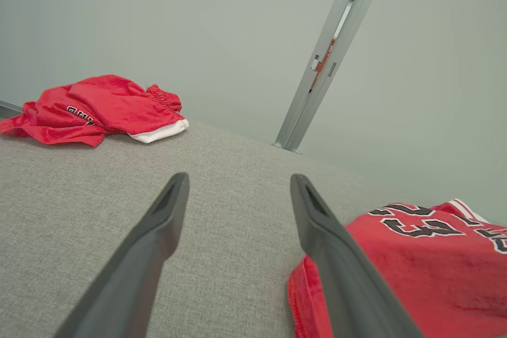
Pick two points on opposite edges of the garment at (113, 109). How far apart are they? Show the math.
Physical size ≈ 24.3 cm
Opposite edges: (14, 116), (181, 105)
Size in the image = sqrt((181 - 14)^2 + (116 - 105)^2) = 167 px
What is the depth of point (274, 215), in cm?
28.2
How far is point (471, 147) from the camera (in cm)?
69.2
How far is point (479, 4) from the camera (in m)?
0.533
